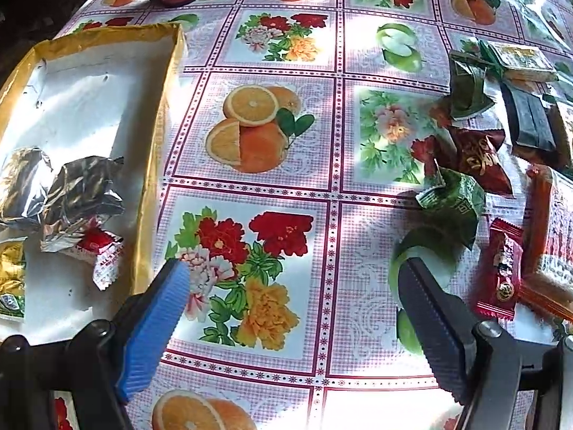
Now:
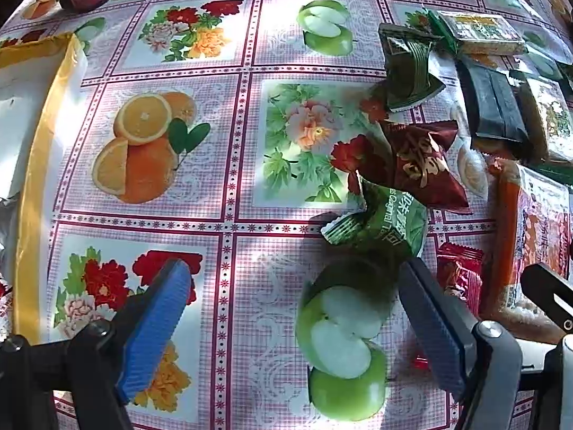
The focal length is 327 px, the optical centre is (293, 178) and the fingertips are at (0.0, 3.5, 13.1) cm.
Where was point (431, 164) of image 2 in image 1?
[488, 158]
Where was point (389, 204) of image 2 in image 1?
[461, 182]
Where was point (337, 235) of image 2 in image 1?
[426, 201]
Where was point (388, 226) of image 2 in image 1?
[461, 197]
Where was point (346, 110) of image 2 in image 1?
[420, 115]
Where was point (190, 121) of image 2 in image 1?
[296, 111]
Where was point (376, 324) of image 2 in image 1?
[446, 278]
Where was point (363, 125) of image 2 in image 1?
[433, 128]
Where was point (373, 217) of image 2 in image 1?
[450, 191]
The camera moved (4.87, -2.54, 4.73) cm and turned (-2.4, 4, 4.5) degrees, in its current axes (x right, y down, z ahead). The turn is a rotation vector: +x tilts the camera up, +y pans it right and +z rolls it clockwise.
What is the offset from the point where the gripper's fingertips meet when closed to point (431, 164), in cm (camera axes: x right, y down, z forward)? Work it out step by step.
In image 1: (488, 158)
Lens distortion: too large to triangulate
Estimated depth ~ 16.3 cm
Right of the camera ~ 7.4 cm
Down from the camera ~ -0.7 cm
From the fingertips = (right, down, depth) - fingertips = (7.4, -0.7, 16.3) - (0.0, 3.5, 13.1) = (7.4, -4.2, 3.2) cm
If I closed now, would that point be between the fingertips? no
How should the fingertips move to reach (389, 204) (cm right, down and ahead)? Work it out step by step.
In image 1: (461, 182)
Lens distortion: large, but it mostly cancels out here
Without the rotation = (461, 182) rotated by (2.4, -4, -4.5) degrees = (433, 156)
Disparity in y = 156 - 204 = -48 px
Pixels from centre = 156 - 178 = -22 px
Depth = (focal length * move down - pixels from centre * move ahead) / disparity = (327 * (-2.54) - (-22) * 4.73) / (-48) = (-830.58 - (-104.06)) / (-48) = -726.52 / (-48) = 15.1 cm
Right of the camera ~ 4.6 cm
Down from the camera ~ 1.2 cm
From the fingertips = (right, down, depth) - fingertips = (4.6, 1.2, 15.1) - (0.0, 3.5, 13.1) = (4.6, -2.3, 2.0) cm
If I closed now, would that point be between the fingertips? no
